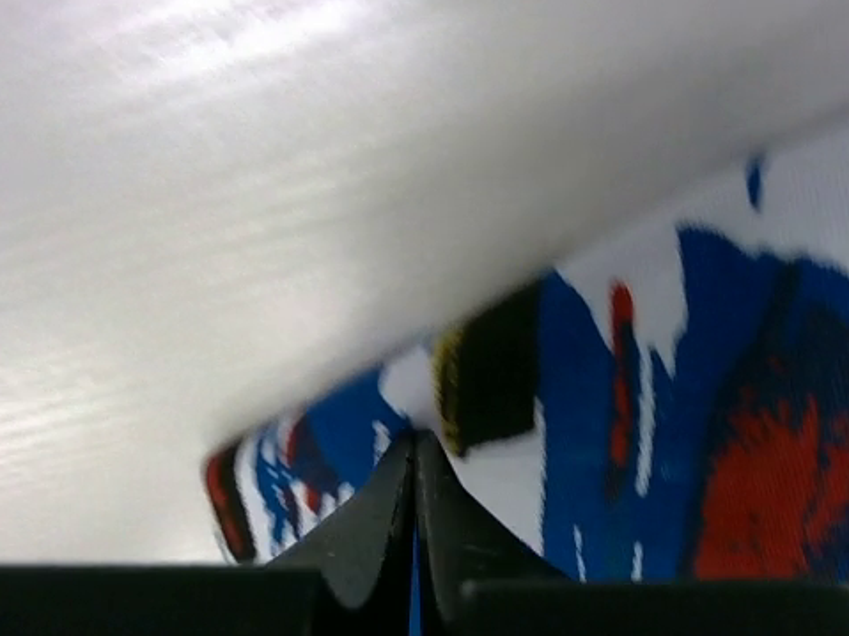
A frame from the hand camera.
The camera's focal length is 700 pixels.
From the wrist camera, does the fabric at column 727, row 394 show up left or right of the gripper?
Right, judging by the image.
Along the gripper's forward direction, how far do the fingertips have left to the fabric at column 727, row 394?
Still 8 millimeters.
